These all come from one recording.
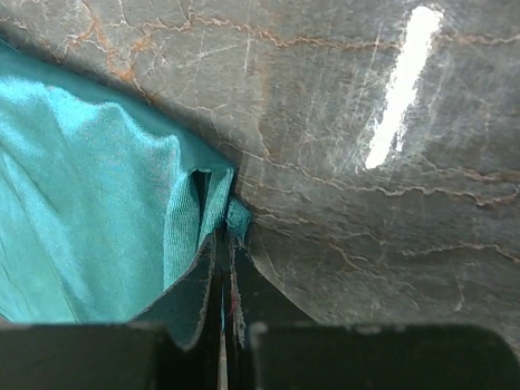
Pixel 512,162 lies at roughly 9 cm from the camera.
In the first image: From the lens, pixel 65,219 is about 21 cm away.
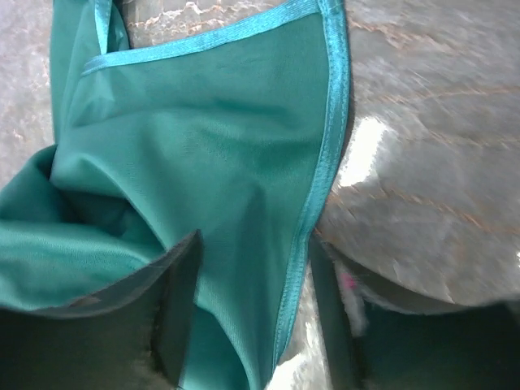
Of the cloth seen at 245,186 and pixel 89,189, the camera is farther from pixel 89,189.
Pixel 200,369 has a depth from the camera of 15 cm.
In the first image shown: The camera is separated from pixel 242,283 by 10 cm.
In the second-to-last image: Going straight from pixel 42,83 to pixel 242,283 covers 13 cm.
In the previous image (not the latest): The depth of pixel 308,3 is 11 cm.
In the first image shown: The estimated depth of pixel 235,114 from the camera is 14 cm.
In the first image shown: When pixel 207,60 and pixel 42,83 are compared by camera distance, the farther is pixel 42,83.
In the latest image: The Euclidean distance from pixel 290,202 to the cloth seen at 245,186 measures 2 cm.
